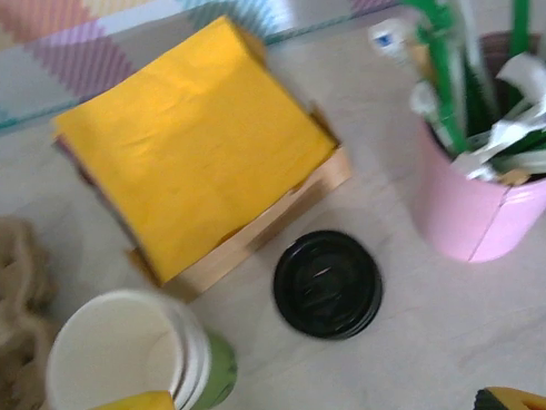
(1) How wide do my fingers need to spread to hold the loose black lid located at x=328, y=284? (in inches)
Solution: I'd say 3.6 in.
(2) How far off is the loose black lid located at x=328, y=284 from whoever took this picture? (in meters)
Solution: Around 0.370 m.
